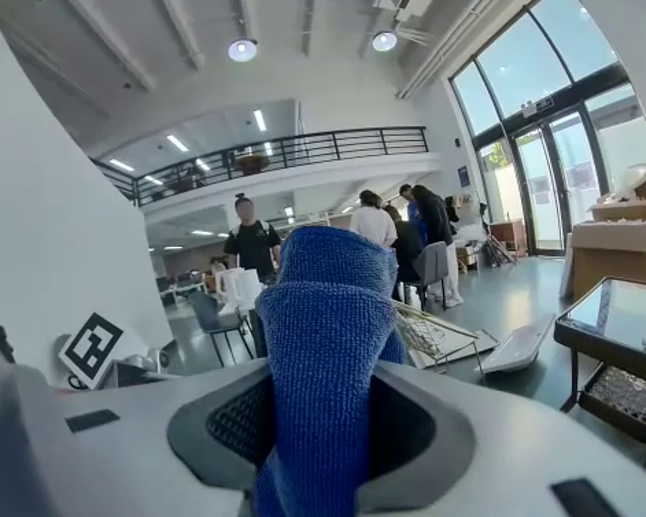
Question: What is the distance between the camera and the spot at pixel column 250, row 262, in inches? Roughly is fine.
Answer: 78 inches.

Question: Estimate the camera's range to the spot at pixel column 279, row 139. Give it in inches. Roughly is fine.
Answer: 174 inches.

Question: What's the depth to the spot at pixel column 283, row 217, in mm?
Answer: 6778 millimeters.

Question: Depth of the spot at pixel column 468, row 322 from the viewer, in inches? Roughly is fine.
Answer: 67 inches.

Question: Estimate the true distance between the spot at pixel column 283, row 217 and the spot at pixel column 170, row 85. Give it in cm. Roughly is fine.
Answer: 511 centimeters.

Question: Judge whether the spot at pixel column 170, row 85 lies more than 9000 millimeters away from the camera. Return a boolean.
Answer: False

